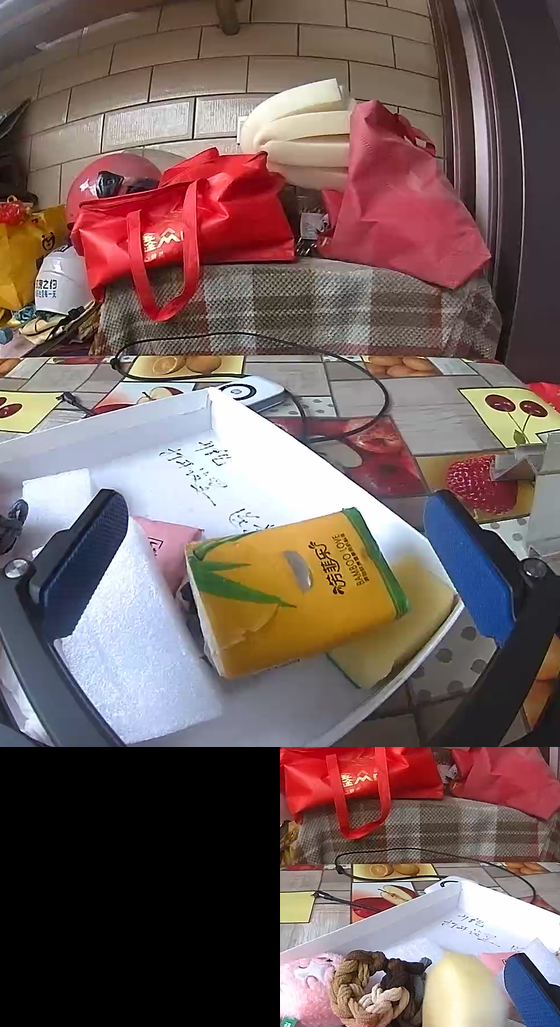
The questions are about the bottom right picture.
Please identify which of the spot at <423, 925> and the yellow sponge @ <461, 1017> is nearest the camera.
The yellow sponge @ <461, 1017>.
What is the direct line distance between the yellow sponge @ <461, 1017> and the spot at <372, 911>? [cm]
Roughly 27 cm.
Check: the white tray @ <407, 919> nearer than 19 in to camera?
Yes.
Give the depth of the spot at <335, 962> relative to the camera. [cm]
Roughly 19 cm.
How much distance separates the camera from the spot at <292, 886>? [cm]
Roughly 42 cm.
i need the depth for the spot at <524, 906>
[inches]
Roughly 12 in.
